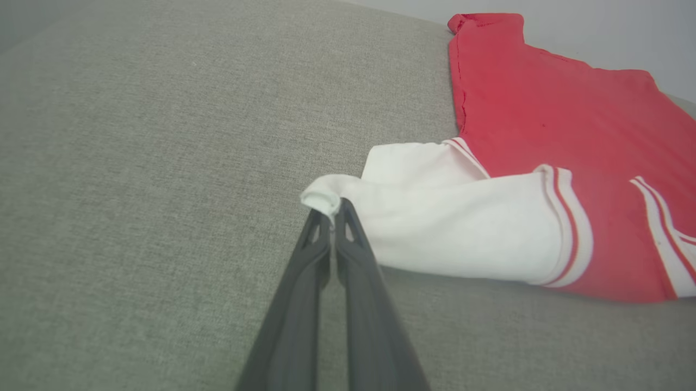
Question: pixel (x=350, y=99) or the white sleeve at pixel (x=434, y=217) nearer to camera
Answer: That would be the white sleeve at pixel (x=434, y=217).

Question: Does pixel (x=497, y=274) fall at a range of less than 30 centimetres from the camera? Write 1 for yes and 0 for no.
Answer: 1

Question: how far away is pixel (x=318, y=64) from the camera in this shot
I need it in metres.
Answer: 0.236 metres, roughly.

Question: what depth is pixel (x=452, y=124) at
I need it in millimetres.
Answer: It's 211 millimetres away.

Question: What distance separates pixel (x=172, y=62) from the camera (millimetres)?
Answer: It's 215 millimetres away.

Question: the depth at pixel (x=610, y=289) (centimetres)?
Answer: About 13.8 centimetres from the camera.

